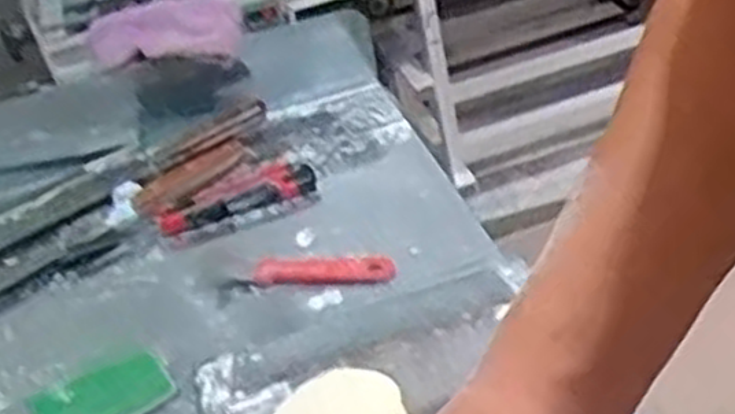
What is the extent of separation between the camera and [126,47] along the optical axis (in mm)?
1072

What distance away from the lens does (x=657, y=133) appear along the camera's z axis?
403 mm

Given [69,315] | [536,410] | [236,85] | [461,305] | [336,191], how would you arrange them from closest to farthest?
[536,410] < [461,305] < [69,315] < [336,191] < [236,85]

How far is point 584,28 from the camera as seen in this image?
108.52 inches

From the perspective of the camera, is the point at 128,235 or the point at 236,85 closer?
the point at 128,235

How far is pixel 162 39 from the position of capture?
108.8cm

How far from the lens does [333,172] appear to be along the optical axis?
1.049 m

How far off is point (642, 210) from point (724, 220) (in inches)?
1.81

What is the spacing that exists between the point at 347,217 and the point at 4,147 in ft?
1.226

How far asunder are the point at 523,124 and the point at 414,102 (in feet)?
0.973

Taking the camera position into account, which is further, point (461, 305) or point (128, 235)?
point (128, 235)

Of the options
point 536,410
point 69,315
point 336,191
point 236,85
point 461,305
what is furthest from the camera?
point 236,85

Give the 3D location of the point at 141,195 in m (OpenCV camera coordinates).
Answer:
(-0.211, -0.011, 1.010)

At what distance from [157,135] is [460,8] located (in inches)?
57.66

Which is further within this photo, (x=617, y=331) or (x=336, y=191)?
(x=336, y=191)

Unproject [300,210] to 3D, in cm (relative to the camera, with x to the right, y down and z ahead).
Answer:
(-6.1, 0.3, 98.9)

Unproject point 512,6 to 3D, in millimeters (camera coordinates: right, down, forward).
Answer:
(376, -522, 2634)

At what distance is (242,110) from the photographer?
1.115 meters

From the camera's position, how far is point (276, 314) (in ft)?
2.765

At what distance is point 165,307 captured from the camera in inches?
34.84

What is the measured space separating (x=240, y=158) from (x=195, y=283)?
0.200m

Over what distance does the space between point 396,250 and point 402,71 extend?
1502mm

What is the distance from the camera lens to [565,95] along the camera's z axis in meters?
2.572
